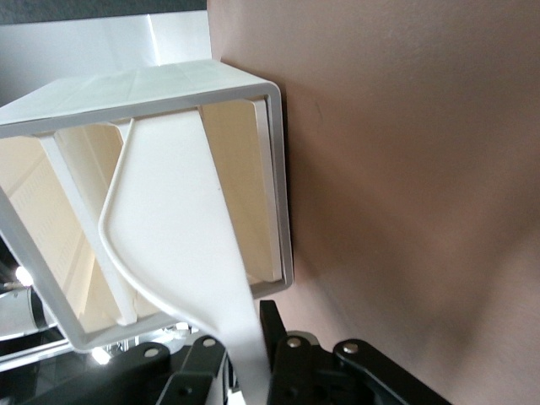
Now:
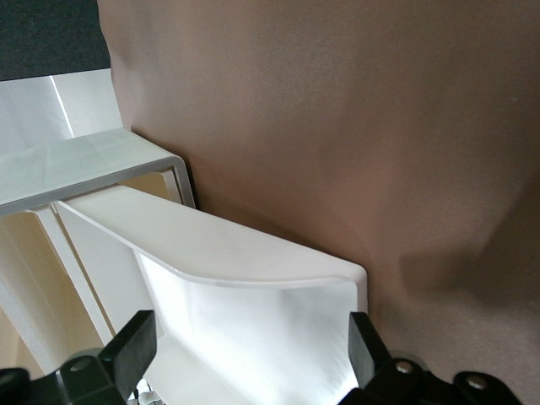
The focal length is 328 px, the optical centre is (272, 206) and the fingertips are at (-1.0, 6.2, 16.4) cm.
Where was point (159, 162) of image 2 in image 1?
[252, 88]
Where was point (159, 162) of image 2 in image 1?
[251, 88]
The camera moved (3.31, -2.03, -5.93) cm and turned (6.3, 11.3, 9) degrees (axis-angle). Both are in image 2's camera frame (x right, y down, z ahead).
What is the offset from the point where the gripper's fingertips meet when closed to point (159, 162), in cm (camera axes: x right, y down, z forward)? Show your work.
Same point in image 1: (252, 88)
Lens distortion: small
With the camera's turn undone = (252, 88) rotated by (-6.3, -11.3, -9) degrees = (172, 133)
Disparity in y = 133 - 162 = -29 px
Pixels from centre = 133 - 206 = -73 px
Depth = (focal length × move down - pixels from centre × move ahead) / disparity = (328 × (-2.03) - (-73) × (-5.93)) / (-29) = (-665.84 - 432.89) / (-29) = -1098.73 / (-29) = 37.9 cm
Right of the camera = (x - centre x) × depth / focal length = (159 - 272) × 37.9 / 328 = -13.1 cm
Down from the camera = (y - centre y) × depth / focal length = (162 - 206) × 37.9 / 328 = -5.1 cm
Offset = (right, down, depth) - fingertips = (-13.1, -5.1, 37.9) - (-1.0, 6.2, 16.4) = (-12.1, -11.3, 21.5) cm
Between the fingers? no
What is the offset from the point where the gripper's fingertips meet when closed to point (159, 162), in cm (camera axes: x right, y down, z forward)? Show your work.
Same point in image 1: (251, 88)
Lens distortion: small
With the camera's turn undone = (251, 88) rotated by (-6.3, -11.3, -9) degrees = (171, 133)
Disparity in y = 133 - 162 = -29 px
Pixels from centre = 133 - 206 = -73 px
Depth = (focal length × move down - pixels from centre × move ahead) / disparity = (328 × (-2.03) - (-73) × (-5.93)) / (-29) = (-665.84 - 432.89) / (-29) = -1098.73 / (-29) = 37.9 cm
Right of the camera = (x - centre x) × depth / focal length = (159 - 272) × 37.9 / 328 = -13.1 cm
Down from the camera = (y - centre y) × depth / focal length = (162 - 206) × 37.9 / 328 = -5.1 cm
Offset = (right, down, depth) - fingertips = (-13.1, -5.1, 37.9) - (-1.0, 6.2, 16.4) = (-12.1, -11.3, 21.5) cm
Between the fingers? no
